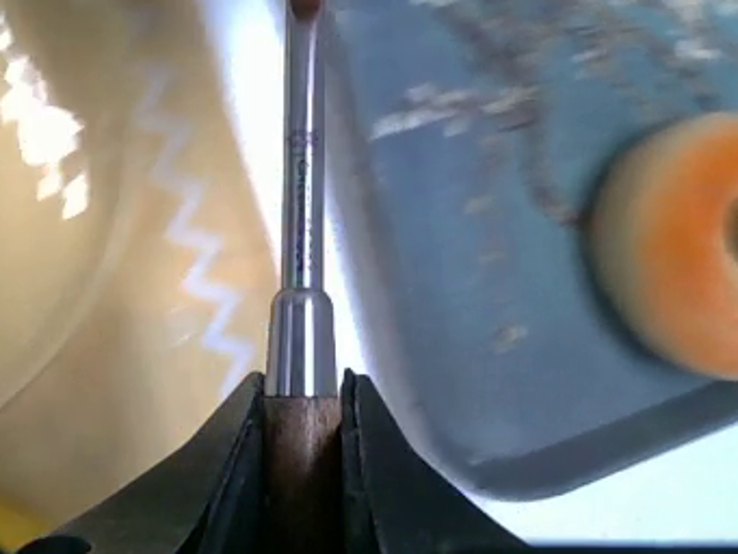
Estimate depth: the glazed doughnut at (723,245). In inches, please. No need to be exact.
Approximately 11 in.
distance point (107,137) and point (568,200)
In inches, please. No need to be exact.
~6 in
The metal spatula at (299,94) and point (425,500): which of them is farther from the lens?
The metal spatula at (299,94) is farther.
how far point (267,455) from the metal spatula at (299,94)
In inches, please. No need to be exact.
Approximately 2 in.
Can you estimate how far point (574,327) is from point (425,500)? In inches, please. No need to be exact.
I get 9 in.
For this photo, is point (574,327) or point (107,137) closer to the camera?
Closer: point (107,137)
